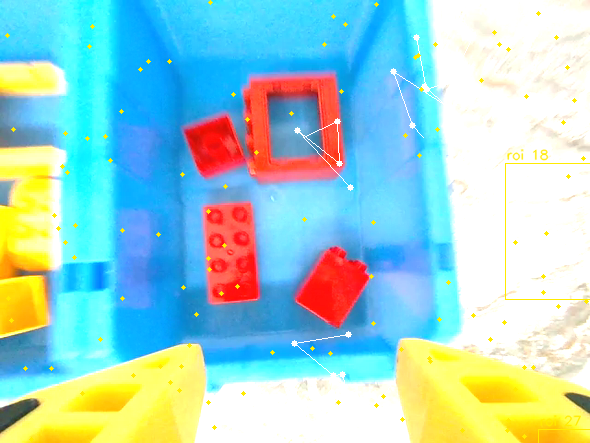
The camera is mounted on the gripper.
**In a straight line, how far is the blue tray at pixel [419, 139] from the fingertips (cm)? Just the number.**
11.1

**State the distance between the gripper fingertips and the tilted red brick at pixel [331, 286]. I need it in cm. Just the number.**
13.2

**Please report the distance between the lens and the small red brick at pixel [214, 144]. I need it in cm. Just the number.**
23.9

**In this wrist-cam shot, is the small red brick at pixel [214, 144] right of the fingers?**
no

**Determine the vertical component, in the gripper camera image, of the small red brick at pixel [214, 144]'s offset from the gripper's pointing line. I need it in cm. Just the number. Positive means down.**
-1.6

